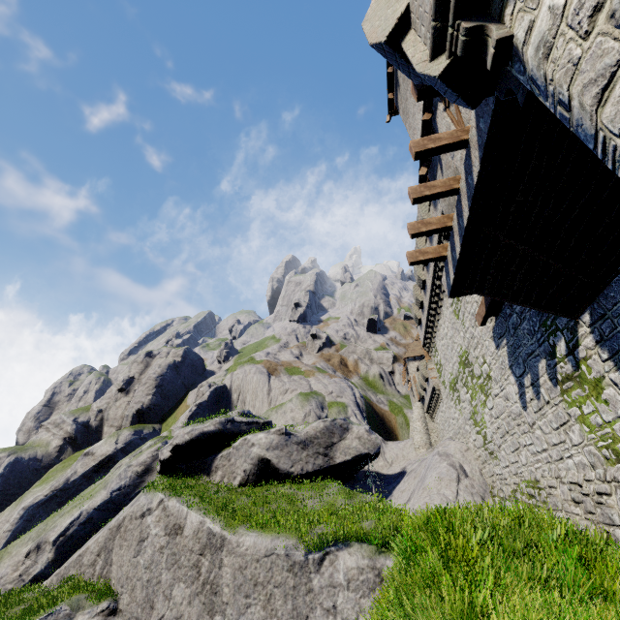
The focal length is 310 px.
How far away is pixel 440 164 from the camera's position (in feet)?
43.2

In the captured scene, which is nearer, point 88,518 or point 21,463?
point 88,518

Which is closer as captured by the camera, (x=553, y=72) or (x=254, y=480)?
(x=553, y=72)

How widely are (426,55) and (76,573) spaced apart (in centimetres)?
3511

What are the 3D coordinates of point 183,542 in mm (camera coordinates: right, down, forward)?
(-7787, 14290, 19094)

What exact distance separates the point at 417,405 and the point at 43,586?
37.0m

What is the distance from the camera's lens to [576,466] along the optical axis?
9945mm

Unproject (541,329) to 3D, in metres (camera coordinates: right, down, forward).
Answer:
(7.88, 0.68, 10.58)

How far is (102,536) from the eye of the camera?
23219 millimetres

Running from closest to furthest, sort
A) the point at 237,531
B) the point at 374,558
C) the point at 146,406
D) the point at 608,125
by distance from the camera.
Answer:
the point at 608,125, the point at 374,558, the point at 237,531, the point at 146,406

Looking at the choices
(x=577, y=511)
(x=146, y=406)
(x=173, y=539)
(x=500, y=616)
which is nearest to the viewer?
(x=500, y=616)

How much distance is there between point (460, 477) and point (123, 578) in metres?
23.0

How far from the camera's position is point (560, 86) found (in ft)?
9.72

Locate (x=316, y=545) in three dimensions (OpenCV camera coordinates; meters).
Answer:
(0.29, 11.02, 14.48)

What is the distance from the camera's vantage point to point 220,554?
17125 mm

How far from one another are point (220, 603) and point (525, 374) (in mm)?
18279

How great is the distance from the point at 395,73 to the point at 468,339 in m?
16.1

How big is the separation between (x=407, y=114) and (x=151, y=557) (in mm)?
30598

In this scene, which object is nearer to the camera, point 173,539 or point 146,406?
point 173,539

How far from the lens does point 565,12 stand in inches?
107

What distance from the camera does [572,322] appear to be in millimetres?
8930

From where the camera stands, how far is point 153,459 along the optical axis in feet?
120

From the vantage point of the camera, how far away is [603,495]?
8547mm
